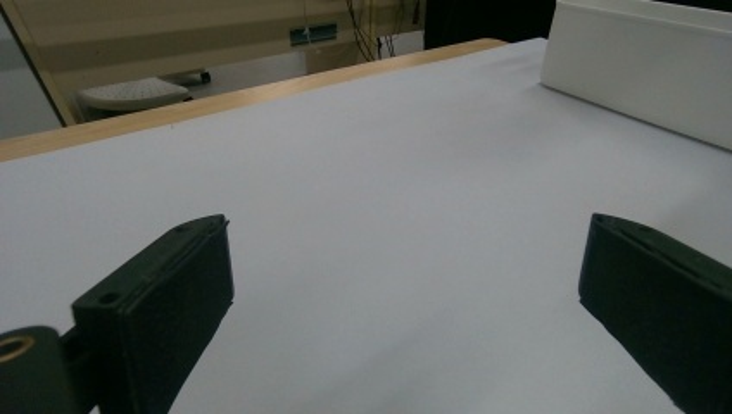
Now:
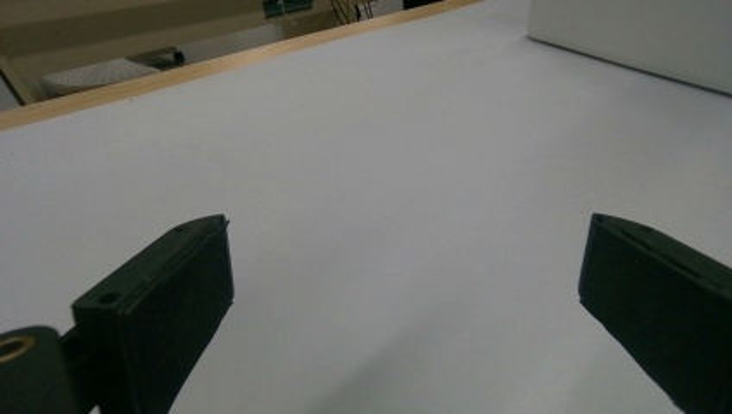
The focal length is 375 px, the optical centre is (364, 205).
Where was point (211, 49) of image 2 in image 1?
[237, 71]
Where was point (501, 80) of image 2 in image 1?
[514, 125]
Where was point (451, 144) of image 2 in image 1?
[464, 185]
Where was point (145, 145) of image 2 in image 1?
[183, 170]
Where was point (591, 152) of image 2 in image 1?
[596, 201]
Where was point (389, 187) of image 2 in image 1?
[404, 223]
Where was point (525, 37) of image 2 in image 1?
[539, 84]
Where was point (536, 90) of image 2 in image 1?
[547, 137]
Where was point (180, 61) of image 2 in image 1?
[206, 81]
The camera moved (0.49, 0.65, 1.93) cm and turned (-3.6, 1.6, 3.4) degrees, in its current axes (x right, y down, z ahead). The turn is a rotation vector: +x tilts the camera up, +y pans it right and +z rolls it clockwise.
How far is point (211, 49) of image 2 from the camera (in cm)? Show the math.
Same point in image 1: (237, 71)
Lens distortion: small
Without the rotation = (237, 71) rotated by (3.6, -1.6, -3.4) degrees = (213, 51)
Shift in x = 213 - 211 = 2 px, too small to triangulate
Depth ≈ 197.3 cm
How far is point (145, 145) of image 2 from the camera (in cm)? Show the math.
Same point in image 1: (183, 170)
Lens distortion: small
Without the rotation = (183, 170) rotated by (3.6, -1.6, -3.4) degrees = (166, 157)
Shift in x = 166 - 145 = 21 px
Pixels from centre = 166 - 364 = -198 px
Depth = (focal length * move right - pixels from centre * move ahead) / shift = (375 * 0.49 - (-198) * 1.93) / 21 = (183.75 - (-382.14)) / 21 = 565.89 / 21 = 26.9 cm
